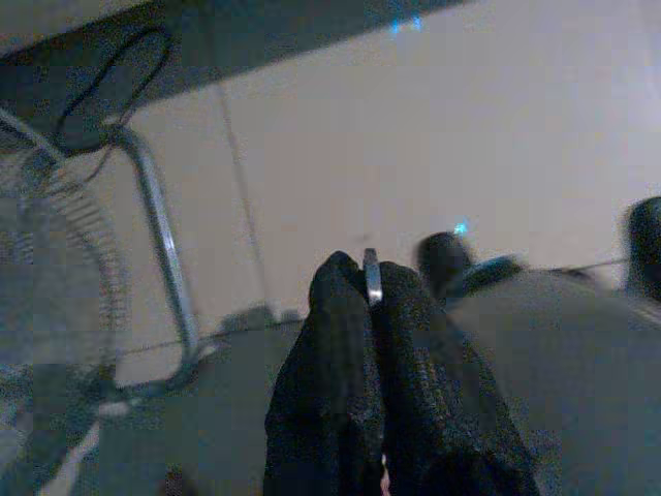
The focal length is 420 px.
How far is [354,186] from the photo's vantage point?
0.603m

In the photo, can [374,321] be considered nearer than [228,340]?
Yes

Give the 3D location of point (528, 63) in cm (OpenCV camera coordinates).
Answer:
(25.9, -24.5, 53.7)

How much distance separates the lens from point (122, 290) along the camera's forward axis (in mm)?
636

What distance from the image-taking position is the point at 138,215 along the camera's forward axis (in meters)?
0.641

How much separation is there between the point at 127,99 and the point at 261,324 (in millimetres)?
408

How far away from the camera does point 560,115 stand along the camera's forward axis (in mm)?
535

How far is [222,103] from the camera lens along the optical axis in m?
0.628

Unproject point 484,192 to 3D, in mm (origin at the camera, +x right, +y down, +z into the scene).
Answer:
(211, -79, 565)

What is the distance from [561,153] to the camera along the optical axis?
539mm

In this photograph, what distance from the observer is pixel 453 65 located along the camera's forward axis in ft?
1.827

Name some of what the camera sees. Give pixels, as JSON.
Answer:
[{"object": "thin metal ring", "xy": [372, 277]}]

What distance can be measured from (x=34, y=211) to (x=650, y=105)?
843 mm

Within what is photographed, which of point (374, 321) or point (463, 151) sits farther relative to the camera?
point (463, 151)

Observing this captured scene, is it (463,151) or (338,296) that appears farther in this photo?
(463,151)

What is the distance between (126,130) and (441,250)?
0.505 meters

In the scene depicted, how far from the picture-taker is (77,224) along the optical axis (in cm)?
61.8

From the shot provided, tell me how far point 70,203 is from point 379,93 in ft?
1.618
